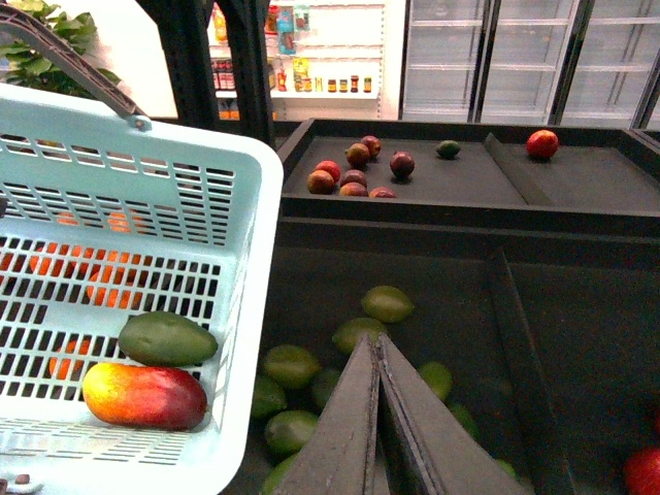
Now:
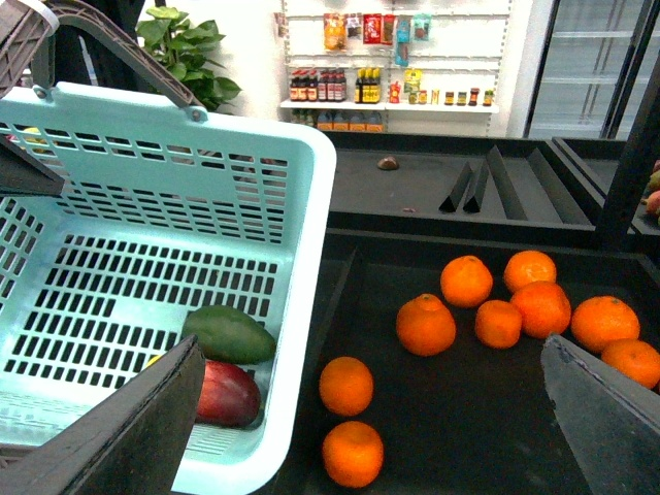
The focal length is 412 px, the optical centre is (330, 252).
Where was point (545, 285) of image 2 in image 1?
hidden
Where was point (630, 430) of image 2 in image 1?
on the gripper
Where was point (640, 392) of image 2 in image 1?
on the gripper
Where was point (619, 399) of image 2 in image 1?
on the gripper
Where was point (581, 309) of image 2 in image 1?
hidden
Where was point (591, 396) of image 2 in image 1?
on the gripper
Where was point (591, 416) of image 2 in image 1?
on the gripper
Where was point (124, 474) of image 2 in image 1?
on the gripper
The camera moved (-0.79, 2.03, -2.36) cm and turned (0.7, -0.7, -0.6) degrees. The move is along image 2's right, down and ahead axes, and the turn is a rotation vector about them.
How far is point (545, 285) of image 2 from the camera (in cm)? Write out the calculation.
In image 1: hidden, so can't triangulate
Depth by eye ≈ 69.9 cm
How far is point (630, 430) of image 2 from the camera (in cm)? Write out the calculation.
In image 1: it moves with the camera, so can't triangulate
Depth by eye ≈ 7.4 cm
